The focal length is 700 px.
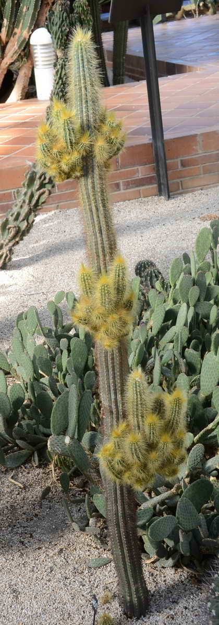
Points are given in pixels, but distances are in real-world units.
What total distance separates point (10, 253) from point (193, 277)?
1.63 m

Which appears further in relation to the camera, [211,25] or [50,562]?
[211,25]

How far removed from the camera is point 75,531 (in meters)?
2.17

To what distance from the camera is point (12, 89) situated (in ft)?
28.6

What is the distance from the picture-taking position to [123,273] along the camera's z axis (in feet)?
4.64

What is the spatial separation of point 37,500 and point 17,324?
86 centimetres

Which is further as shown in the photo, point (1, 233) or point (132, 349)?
point (1, 233)

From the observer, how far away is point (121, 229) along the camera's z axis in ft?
16.4

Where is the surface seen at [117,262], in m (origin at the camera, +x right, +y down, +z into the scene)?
(0.02, -0.10, 1.41)

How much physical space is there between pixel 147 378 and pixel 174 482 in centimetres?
56

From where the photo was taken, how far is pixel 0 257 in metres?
4.42

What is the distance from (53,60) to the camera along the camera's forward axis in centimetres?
759

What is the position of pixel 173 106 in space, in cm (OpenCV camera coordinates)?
(63, -204, 697)

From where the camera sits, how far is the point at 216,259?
3.27 m

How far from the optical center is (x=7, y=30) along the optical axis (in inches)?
304

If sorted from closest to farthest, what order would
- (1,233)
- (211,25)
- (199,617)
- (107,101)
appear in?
(199,617) → (1,233) → (107,101) → (211,25)

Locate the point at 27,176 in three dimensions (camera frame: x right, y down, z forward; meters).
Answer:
(-0.48, -0.79, 4.09)

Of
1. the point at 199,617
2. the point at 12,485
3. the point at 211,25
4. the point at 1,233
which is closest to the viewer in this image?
the point at 199,617

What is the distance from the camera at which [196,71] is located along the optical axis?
881 centimetres

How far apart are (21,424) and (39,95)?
6051 millimetres

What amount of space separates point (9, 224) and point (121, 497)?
284cm

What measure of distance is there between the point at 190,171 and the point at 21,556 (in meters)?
4.11

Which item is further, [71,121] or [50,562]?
[50,562]
